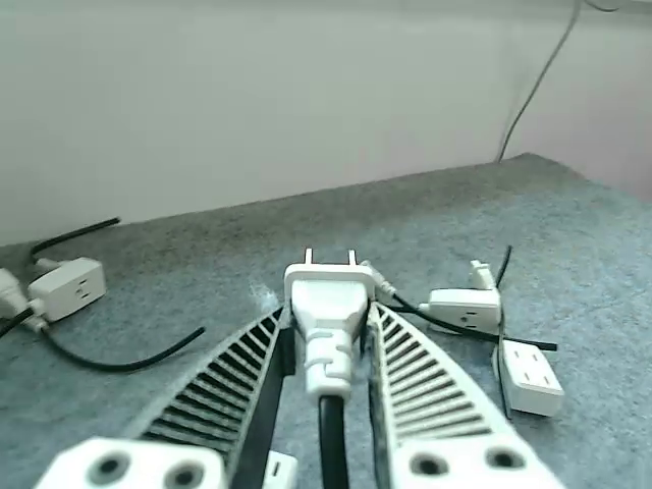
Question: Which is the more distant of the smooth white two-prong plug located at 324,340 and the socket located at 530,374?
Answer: The socket

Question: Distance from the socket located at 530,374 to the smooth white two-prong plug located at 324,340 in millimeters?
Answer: 212 mm

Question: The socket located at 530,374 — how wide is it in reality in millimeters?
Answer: 31 mm

